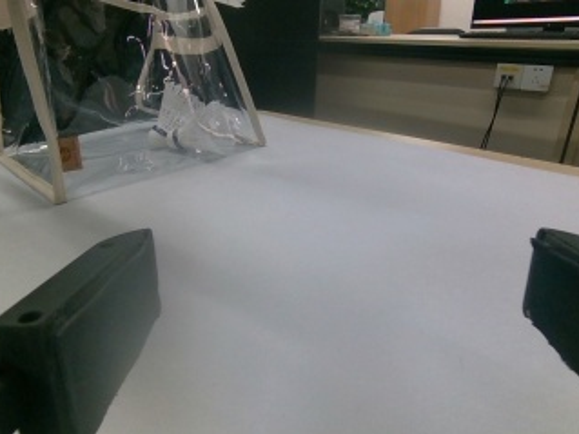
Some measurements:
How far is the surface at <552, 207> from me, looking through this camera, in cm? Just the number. 32.3
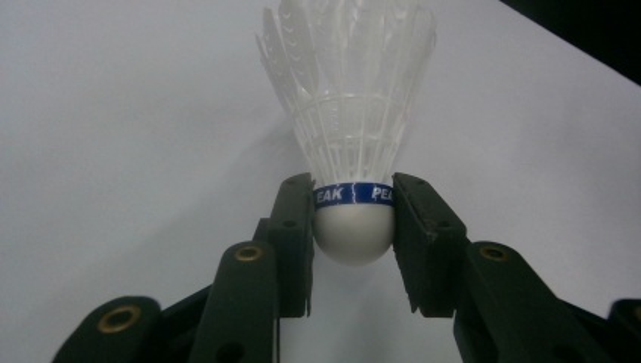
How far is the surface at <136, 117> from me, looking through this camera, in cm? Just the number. 13.6
